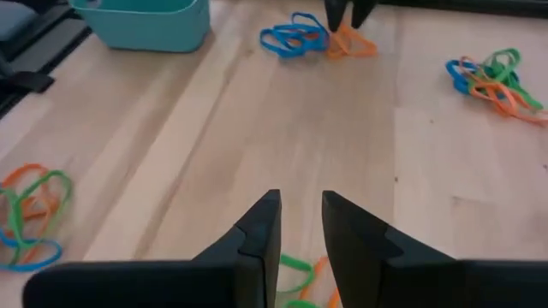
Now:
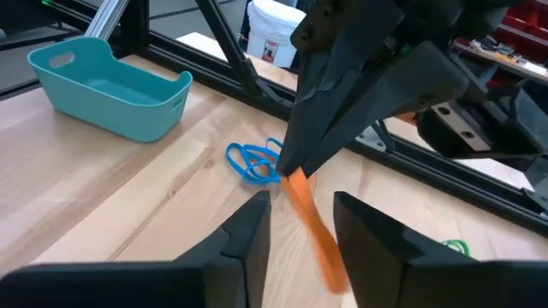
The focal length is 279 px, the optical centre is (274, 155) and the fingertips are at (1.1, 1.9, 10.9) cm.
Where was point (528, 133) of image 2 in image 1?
out of view
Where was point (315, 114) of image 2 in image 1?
out of view
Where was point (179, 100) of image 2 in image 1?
[203, 2]
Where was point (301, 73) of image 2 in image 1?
out of view
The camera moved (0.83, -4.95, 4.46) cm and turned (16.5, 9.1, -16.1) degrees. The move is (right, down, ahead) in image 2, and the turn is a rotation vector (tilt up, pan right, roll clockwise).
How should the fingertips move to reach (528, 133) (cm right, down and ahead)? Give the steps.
Match in image 1: out of view, so can't triangulate
Depth ≈ 12.4 cm
Right of the camera = (x − centre x) × depth ÷ focal length = (528 − 274) × 12.4 ÷ 279 = 11.3 cm
Down from the camera = (y − centre y) × depth ÷ focal length = (133 − 155) × 12.4 ÷ 279 = -1.0 cm
Offset = (right, down, depth) − fingertips = (11.3, -1.0, 12.4) − (1.1, 1.9, 10.9) = (10.2, -2.9, 1.5) cm
Would closing now pinch that exact spot? no
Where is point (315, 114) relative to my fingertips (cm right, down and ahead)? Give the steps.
Match in image 1: out of view, so can't triangulate
Depth ≈ 11.3 cm
Right of the camera = (x − centre x) × depth ÷ focal length = (315 − 274) × 11.3 ÷ 279 = 1.7 cm
Down from the camera = (y − centre y) × depth ÷ focal length = (114 − 155) × 11.3 ÷ 279 = -1.7 cm
Offset = (right, down, depth) − fingertips = (1.7, -1.7, 11.3) − (1.1, 1.9, 10.9) = (0.6, -3.6, 0.4) cm
Would closing now pinch that exact spot? no
